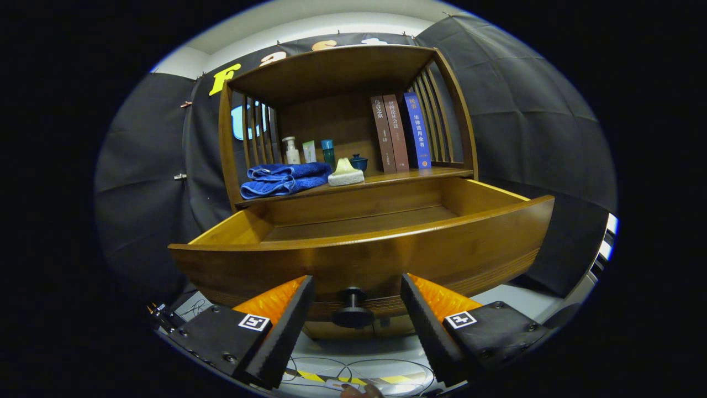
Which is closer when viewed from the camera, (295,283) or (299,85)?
(295,283)

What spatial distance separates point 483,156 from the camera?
28.19 inches

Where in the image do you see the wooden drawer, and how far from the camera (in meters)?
[364, 254], 0.132 meters

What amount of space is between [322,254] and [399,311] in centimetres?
9.7

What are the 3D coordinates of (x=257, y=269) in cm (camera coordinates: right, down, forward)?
(-9.0, 6.5, 13.6)

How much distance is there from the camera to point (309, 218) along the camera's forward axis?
48.4 cm

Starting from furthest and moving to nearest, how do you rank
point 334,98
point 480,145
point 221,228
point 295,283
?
1. point 480,145
2. point 334,98
3. point 221,228
4. point 295,283

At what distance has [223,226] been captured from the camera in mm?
271

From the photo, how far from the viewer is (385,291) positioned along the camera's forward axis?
0.467 ft

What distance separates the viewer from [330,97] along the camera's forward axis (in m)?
0.576

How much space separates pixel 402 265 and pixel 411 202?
1.166 ft

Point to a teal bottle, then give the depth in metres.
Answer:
(328, 151), 0.547 metres

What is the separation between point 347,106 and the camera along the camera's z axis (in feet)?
1.927

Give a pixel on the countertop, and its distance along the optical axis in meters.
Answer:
[409,176], 0.349 meters

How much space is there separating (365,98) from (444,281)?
70.9 centimetres

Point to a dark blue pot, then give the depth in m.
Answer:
[359, 161], 0.530 m

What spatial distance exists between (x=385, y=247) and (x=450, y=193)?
0.357m

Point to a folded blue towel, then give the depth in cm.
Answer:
[284,179], 35.1 cm

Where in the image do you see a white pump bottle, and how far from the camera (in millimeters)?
(290, 150), 544 millimeters

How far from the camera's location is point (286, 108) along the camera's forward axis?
23.07 inches

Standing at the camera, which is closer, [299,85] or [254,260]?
[254,260]

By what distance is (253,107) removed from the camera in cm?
40.9

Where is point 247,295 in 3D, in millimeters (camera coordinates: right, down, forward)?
(-118, 110, 145)
